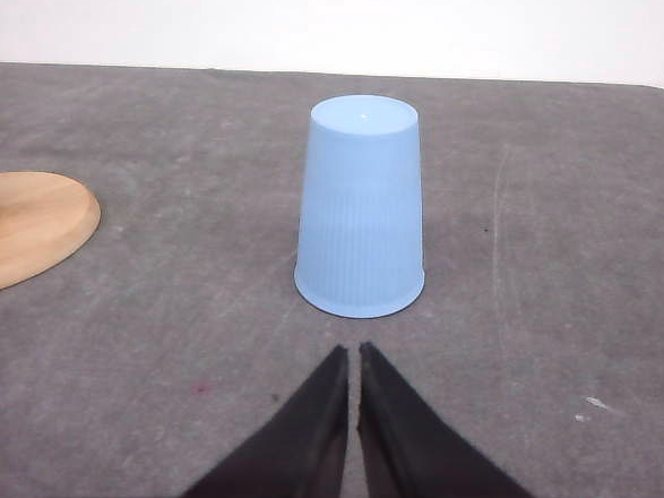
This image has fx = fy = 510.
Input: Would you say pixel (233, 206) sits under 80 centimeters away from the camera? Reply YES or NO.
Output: YES
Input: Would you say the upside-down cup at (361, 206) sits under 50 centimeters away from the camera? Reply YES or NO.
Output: YES
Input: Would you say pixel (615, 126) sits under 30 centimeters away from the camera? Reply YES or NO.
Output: NO
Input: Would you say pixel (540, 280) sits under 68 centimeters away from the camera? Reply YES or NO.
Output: YES
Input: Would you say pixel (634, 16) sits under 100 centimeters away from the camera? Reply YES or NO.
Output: YES
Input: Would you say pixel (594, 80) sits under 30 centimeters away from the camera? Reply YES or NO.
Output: NO
